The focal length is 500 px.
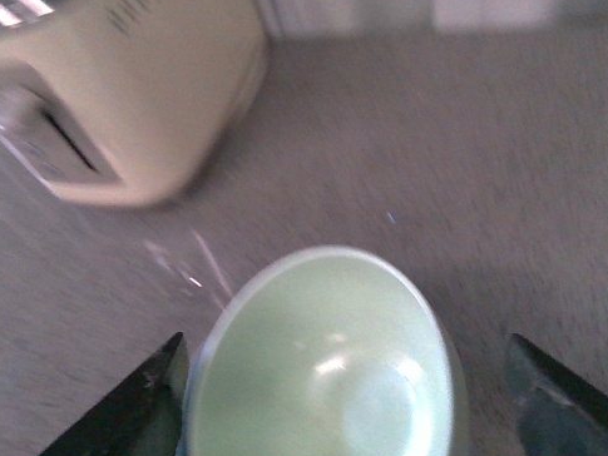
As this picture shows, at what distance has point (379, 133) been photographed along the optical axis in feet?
1.325

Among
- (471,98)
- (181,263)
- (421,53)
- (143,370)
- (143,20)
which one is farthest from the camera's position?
(421,53)

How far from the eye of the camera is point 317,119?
43.2 centimetres

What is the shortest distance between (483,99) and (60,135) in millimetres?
315

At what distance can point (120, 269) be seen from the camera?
376mm

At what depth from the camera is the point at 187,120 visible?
38.0cm

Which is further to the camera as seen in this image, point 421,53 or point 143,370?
point 421,53

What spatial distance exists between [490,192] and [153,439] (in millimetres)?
303

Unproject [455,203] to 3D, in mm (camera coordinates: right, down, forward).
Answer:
(103, -17, 342)

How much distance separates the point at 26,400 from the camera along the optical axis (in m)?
0.326

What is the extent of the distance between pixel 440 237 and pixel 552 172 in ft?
0.296

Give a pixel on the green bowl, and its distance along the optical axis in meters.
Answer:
(327, 410), 0.244 meters

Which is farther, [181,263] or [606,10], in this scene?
[606,10]

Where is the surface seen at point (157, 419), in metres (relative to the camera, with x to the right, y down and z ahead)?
(-0.026, 0.034, 0.088)

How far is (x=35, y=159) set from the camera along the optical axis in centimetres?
36.7

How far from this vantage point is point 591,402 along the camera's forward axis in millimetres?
80

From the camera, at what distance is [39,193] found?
0.458 metres

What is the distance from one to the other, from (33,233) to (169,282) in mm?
158
